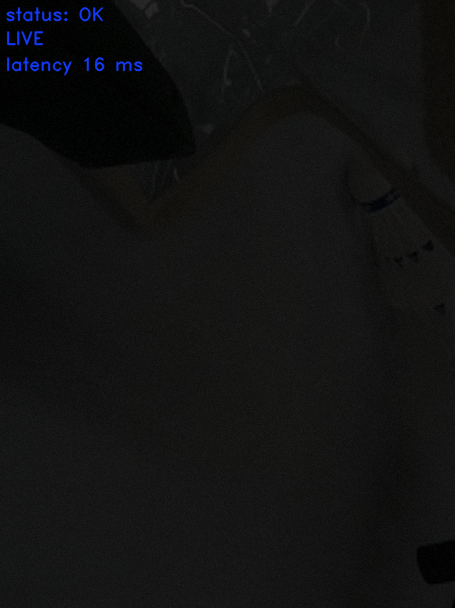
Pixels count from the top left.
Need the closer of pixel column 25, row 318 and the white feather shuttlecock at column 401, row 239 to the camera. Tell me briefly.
It looks like pixel column 25, row 318 is nearer.
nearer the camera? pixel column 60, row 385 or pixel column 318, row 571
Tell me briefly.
I'd say pixel column 60, row 385.
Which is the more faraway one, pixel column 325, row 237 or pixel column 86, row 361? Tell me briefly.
Pixel column 325, row 237 is the more distant one.
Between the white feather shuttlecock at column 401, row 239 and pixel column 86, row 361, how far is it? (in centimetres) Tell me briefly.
It's about 17.6 cm.
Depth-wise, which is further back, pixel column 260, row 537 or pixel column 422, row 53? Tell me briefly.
Pixel column 260, row 537 is deeper.
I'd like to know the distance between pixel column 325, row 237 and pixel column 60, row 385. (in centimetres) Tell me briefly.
approx 15.0 cm
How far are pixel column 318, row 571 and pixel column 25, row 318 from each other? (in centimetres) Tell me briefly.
Roughly 24.3 cm.
